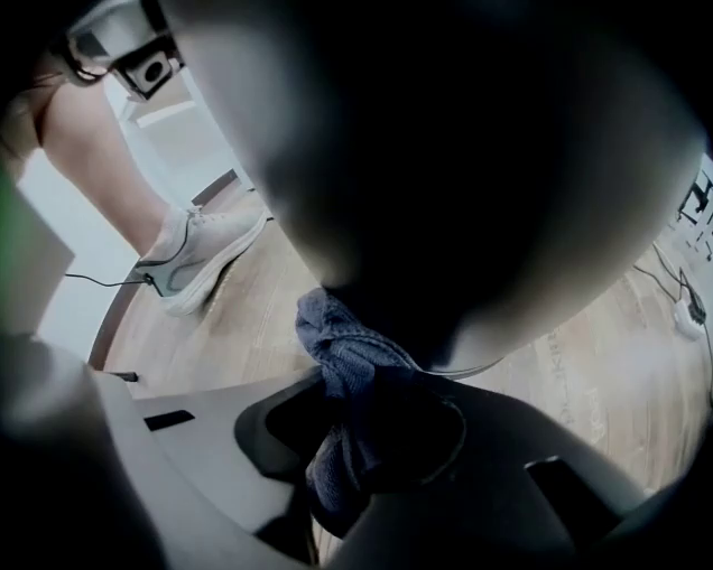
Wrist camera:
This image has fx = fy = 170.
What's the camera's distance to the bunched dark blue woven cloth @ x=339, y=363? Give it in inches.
3.5 inches
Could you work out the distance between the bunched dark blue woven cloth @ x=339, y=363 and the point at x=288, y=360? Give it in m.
0.108 meters
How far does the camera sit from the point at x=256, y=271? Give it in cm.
26.5 centimeters
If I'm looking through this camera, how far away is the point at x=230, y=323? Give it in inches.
8.3 inches
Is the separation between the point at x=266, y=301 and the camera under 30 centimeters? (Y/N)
Y
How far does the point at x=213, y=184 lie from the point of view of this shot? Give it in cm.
84.9 centimeters
